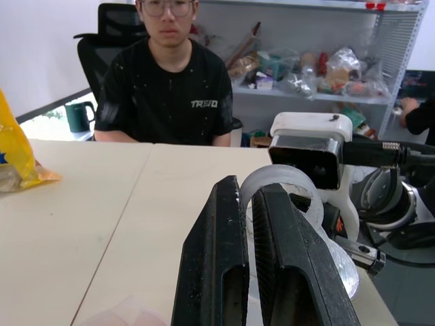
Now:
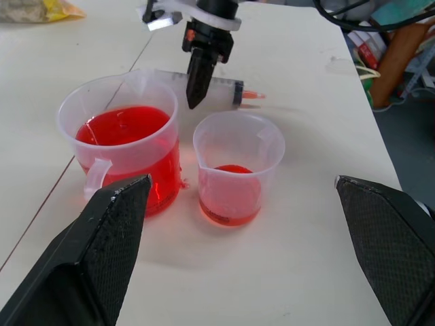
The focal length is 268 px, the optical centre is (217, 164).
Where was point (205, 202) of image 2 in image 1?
out of view
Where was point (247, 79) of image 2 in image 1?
hidden
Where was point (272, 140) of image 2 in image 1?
out of view
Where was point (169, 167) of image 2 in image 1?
out of view
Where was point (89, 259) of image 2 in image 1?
on the gripper
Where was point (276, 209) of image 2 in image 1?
out of view
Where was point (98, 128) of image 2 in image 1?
out of view
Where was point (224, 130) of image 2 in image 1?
out of view
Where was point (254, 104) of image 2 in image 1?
hidden
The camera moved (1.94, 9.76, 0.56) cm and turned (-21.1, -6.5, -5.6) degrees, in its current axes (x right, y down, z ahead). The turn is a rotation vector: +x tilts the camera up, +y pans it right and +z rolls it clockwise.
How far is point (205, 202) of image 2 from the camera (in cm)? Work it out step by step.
Same point in image 1: out of view, so can't triangulate
Depth by eye ≈ 24.1 cm
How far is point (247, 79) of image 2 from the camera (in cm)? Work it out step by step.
Same point in image 1: hidden, so can't triangulate
Depth by eye ≈ 41.5 cm
